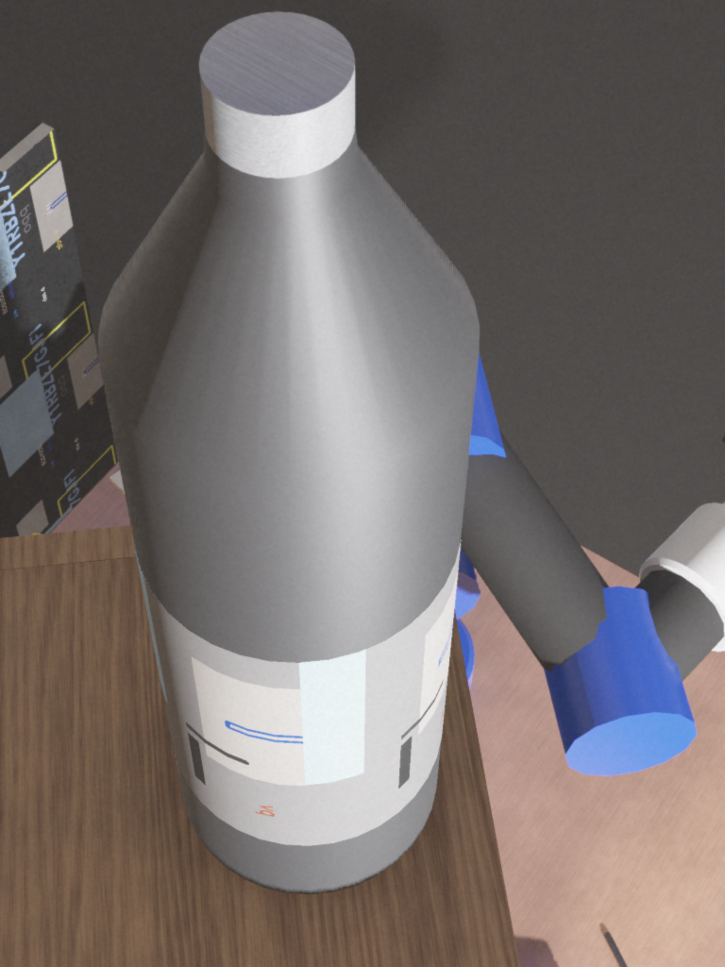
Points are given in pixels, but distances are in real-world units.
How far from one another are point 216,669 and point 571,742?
56.0 centimetres

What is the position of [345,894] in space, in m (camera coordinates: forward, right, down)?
(0.549, -0.005, 0.135)

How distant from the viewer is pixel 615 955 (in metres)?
1.163

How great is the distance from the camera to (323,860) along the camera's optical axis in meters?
0.527

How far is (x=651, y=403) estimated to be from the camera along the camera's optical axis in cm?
253.5

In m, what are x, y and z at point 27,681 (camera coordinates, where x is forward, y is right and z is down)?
(0.594, -0.119, 0.070)

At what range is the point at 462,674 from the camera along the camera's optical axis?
0.596m

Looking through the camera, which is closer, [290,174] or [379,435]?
[290,174]

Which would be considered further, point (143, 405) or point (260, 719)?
point (260, 719)

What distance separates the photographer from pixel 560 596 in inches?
38.60

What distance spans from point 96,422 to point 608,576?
62.4 cm

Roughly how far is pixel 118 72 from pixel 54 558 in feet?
8.133

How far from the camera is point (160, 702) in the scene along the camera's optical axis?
58.9 cm

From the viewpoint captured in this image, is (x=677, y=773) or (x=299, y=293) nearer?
(x=299, y=293)

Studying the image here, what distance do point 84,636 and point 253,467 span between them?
0.265 m

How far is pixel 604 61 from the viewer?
2986 mm

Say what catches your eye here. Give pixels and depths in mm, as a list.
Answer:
- bottle (295,468): 357 mm

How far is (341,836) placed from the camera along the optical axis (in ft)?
1.686
